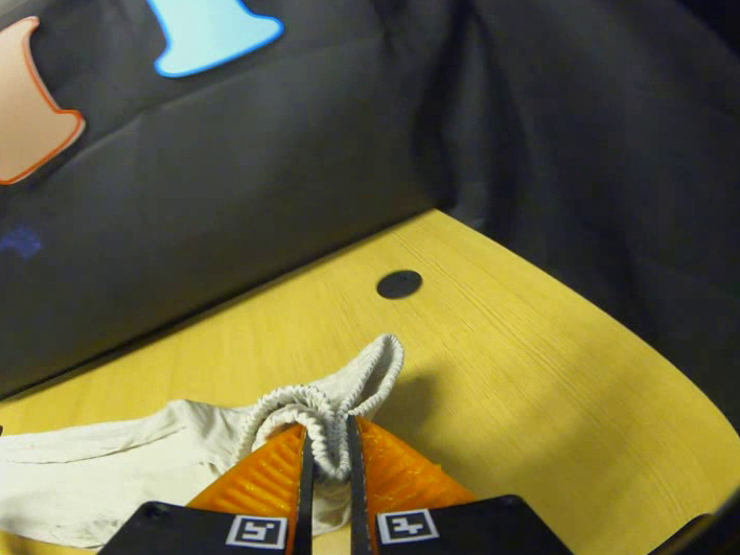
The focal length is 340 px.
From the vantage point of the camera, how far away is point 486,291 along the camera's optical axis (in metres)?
0.360

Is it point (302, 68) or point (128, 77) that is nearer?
point (128, 77)

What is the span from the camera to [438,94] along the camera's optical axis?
393mm

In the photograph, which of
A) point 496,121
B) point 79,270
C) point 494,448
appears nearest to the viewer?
point 494,448

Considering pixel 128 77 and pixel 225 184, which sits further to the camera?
pixel 225 184

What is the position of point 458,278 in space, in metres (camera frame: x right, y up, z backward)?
(0.106, -0.001, -0.390)

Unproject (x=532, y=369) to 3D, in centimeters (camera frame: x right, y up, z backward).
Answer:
(14.6, -9.0, -26.1)

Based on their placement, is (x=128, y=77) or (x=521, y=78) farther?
(x=521, y=78)

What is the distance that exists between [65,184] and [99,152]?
5.9 centimetres

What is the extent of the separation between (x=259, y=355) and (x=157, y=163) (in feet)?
0.900

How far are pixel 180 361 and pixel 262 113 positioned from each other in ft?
1.205

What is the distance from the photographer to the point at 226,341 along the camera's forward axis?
15.43 inches

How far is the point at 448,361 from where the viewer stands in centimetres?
29.5

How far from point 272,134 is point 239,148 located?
42mm

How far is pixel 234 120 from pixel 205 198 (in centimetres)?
10.9

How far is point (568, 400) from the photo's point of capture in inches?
8.78

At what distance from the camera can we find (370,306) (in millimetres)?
385

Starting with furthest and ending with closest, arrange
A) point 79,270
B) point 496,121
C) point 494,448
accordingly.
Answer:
point 496,121, point 79,270, point 494,448

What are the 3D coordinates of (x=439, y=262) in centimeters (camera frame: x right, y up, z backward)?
(9.1, 2.1, -42.5)

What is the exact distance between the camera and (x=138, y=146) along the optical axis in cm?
26.5

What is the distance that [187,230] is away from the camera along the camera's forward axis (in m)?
0.357

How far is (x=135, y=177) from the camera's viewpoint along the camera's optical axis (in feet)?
0.923

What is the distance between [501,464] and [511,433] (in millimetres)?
30
